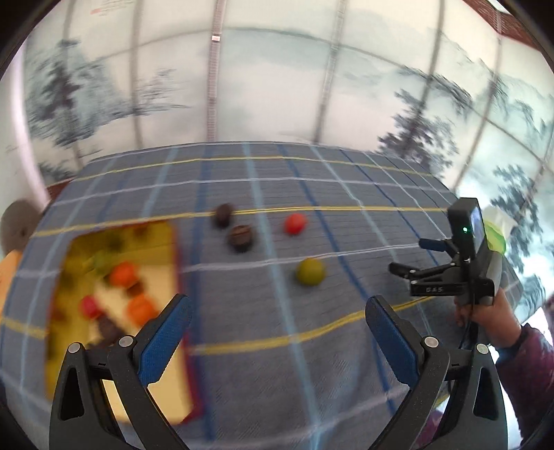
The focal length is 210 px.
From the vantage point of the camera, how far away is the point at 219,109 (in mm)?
769

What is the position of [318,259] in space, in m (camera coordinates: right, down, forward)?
(0.059, 0.035, 0.302)

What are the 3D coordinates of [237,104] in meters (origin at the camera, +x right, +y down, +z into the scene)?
(-0.169, -0.554, 0.771)

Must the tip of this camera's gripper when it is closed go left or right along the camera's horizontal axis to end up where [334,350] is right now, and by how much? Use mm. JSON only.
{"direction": "right", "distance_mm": 64}

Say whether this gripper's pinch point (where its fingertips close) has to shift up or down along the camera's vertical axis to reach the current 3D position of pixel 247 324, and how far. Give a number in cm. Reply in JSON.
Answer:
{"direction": "down", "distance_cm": 6.5}

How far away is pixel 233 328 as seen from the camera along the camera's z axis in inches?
8.45

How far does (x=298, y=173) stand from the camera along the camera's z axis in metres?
0.482

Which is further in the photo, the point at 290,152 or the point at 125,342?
the point at 290,152

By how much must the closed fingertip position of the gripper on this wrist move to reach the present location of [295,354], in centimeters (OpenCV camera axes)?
(2.0, 9.3, 7.1)

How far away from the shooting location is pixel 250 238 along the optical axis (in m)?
0.288

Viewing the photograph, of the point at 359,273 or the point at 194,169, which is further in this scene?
the point at 194,169

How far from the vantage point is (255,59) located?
2.085 ft

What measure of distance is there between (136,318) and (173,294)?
64 mm

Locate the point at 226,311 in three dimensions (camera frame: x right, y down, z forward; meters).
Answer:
(-0.058, 0.087, 0.228)

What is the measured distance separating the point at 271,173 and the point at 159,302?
353 mm

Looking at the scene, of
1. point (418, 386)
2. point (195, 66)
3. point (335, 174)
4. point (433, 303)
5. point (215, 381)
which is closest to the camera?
point (418, 386)

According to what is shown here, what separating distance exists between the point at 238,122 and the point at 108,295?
2.775ft

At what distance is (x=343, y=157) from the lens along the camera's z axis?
60.4 cm

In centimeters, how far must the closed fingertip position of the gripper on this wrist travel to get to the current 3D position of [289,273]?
15.0

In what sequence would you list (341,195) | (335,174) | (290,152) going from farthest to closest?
(290,152), (335,174), (341,195)

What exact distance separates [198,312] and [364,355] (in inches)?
7.75

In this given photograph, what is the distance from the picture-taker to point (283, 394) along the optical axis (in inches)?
6.62

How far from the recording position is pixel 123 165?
44.5 centimetres

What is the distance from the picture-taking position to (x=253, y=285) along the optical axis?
0.259m

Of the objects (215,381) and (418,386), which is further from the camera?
(215,381)

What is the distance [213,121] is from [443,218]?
92.9 centimetres

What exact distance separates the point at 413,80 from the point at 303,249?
1.026 m
